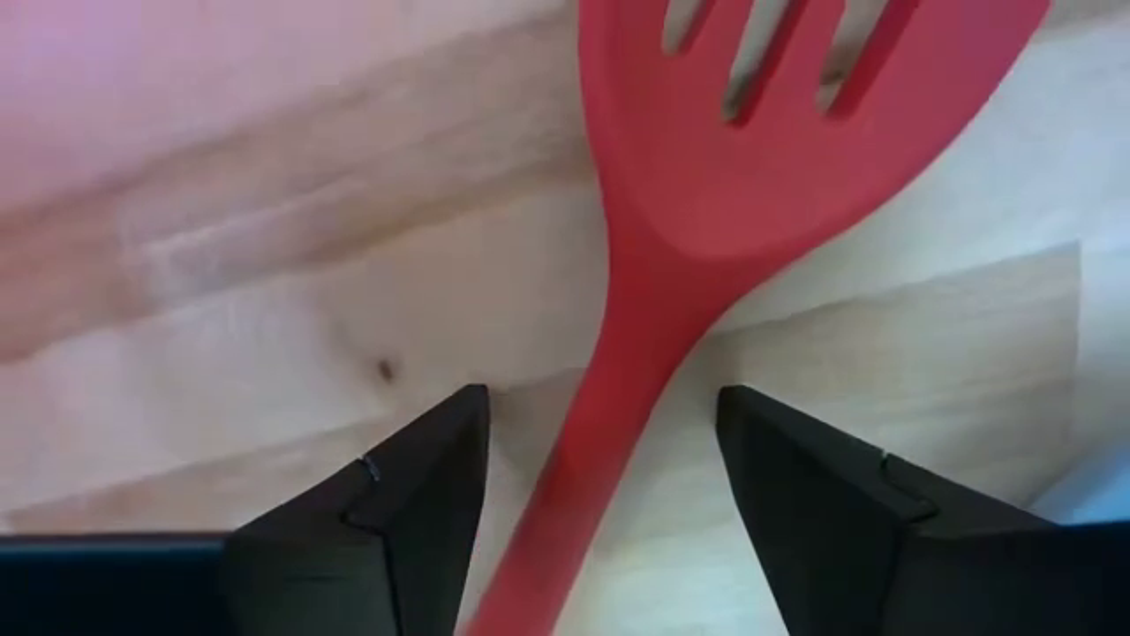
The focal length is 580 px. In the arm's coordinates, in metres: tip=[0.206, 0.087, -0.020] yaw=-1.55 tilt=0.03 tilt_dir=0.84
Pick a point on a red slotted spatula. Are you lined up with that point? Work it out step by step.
Red slotted spatula: pixel (731, 193)
Spot straight below the gripper: (618, 410)
Error right in the picture ≈ 0.017 m
Error up in the picture ≈ 0.042 m
Picture right, in the arm's axes = (cos(yaw), sin(yaw)) = (cos(-1.55), sin(-1.55)) = (0.021, -1.000)
Picture up, in the arm's axes = (-sin(yaw), cos(yaw)) = (1.000, 0.021)
Move = error right × picture right + error up × picture up = 0.017 × (0.021, -1.000) + 0.042 × (1.000, 0.021) = (0.042, -0.016) m
New position = tip + move = (0.206, 0.087) + (0.042, -0.016) = (0.248, 0.071) m
Distance to move = √(0.042² + (-0.016)²) = 0.045 m
Lined up (within 0.02 m)? 0.045 ≥ 0.02, so no
